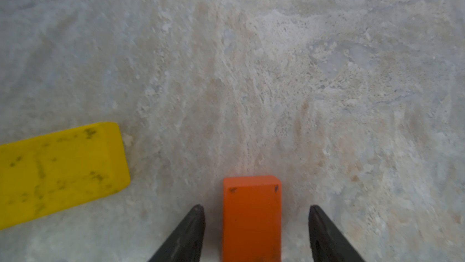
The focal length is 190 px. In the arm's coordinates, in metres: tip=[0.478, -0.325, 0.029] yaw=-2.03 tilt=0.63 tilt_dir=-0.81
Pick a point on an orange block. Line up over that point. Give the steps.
Orange block: at (251, 226)
Where the gripper would land: (257, 212)
Error right in the picture ≈ -0.004 m
Error up in the picture ≈ -0.004 m
Picture right, in the arm's axes = (cos(yaw), sin(yaw)) = (cos(-2.03), sin(-2.03)) = (-0.443, -0.896)
Picture up, in the arm's axes = (-sin(yaw), cos(yaw)) = (0.896, -0.443)
Move = error right × picture right + error up × picture up = -0.004 × (-0.443, -0.896) + (-0.004) × (0.896, -0.443) = (-0.002, 0.005) m
Goal = tip + move = (0.478, -0.325) + (-0.002, 0.005) = (0.476, -0.320) m
Length of the move = √((-0.002)² + 0.005²) = 0.005 m
Lined up to begin with (within 0.02 m)? 0.005 < 0.02, so yes
